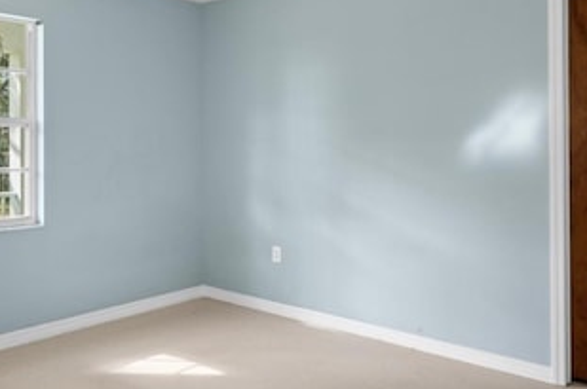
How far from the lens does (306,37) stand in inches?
180

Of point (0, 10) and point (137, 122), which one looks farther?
point (137, 122)

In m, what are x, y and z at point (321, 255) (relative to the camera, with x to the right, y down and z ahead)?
(0.18, 0.44, 4.66)

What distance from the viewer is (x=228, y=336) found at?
167 inches

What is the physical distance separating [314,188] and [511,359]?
1.65 meters

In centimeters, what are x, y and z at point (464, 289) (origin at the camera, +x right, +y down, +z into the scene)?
(101, 57, 405)

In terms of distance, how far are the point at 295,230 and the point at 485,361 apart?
1.54m

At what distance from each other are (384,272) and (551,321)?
1.02 m

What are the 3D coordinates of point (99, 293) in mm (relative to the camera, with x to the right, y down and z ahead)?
(-1439, 735, 4388)

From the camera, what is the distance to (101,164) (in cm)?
436

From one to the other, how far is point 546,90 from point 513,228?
812mm

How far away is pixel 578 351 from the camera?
3815mm

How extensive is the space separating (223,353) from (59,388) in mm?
1067

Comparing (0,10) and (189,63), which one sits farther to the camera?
(189,63)

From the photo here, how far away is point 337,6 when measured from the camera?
4408 millimetres

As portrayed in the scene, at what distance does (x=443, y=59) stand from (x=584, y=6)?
0.78 metres

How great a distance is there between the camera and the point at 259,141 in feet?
16.2

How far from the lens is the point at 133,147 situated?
4.60 m

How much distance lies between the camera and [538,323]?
381 centimetres

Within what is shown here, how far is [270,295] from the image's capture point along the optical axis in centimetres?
495

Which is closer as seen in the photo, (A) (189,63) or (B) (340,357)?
(B) (340,357)
